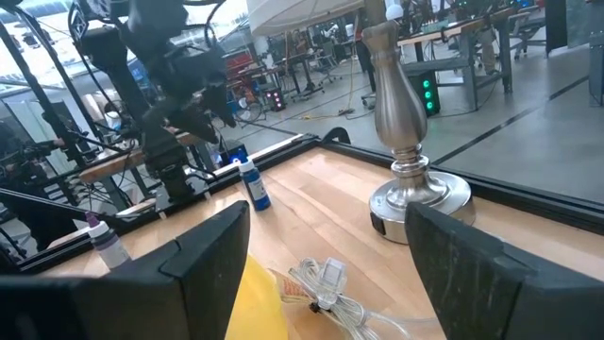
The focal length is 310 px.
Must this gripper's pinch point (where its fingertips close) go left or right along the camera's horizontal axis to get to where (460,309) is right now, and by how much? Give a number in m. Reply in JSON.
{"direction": "right", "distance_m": 0.030}

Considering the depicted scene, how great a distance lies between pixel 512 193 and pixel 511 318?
387 millimetres

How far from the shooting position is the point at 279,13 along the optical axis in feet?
0.902

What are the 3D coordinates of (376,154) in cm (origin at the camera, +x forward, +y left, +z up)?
(61.8, -14.8, 3.2)

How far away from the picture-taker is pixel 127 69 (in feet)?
2.067

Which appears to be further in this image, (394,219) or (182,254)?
(394,219)

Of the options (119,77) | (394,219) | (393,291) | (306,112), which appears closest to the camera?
(393,291)

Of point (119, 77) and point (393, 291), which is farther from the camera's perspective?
point (119, 77)

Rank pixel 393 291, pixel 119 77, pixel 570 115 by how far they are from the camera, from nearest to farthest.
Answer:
pixel 393 291 → pixel 119 77 → pixel 570 115

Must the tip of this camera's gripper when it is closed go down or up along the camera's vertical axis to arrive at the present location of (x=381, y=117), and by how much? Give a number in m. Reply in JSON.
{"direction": "up", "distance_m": 0.082}

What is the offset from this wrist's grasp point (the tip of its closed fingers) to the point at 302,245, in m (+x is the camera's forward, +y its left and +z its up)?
(0.334, 0.011, -0.090)

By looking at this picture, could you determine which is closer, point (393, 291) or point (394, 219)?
point (393, 291)

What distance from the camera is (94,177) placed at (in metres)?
1.682

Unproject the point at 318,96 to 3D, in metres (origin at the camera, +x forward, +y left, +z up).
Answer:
(4.479, -0.230, 1.075)

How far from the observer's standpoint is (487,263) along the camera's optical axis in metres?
0.068

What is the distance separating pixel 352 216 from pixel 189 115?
29.1 centimetres

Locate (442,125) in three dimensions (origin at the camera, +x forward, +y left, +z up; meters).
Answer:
(2.834, -1.296, 0.420)

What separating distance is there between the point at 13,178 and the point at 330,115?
2943mm

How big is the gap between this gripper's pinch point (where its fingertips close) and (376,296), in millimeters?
247

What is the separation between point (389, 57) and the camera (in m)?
0.340

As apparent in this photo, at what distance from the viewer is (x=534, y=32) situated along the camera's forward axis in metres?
3.721

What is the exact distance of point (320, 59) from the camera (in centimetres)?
460.1

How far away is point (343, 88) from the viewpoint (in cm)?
447.2

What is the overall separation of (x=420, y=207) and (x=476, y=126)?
2.878m

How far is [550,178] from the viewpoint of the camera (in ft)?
5.353

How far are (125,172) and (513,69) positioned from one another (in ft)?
14.395

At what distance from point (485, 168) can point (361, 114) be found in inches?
71.64
